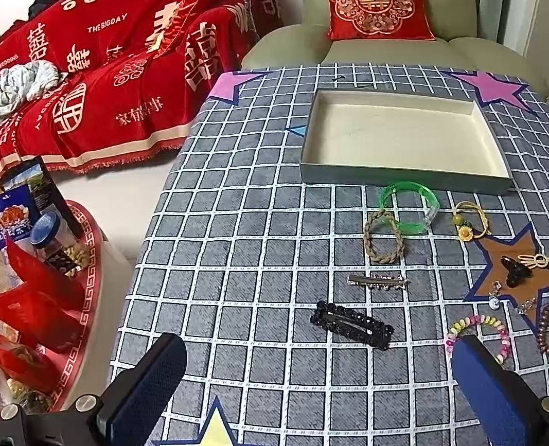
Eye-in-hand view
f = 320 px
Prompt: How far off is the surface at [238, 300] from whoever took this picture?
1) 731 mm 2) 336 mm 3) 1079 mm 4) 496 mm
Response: 2) 336 mm

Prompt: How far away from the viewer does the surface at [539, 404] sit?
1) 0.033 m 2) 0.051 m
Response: 2) 0.051 m

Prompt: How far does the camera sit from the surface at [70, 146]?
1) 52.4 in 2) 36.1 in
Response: 1) 52.4 in

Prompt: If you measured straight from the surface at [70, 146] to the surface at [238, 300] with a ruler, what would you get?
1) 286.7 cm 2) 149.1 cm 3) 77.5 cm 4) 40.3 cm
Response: 2) 149.1 cm

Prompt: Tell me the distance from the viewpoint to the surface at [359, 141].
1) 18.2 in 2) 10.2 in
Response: 1) 18.2 in

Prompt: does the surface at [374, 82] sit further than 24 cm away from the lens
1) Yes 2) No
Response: 1) Yes

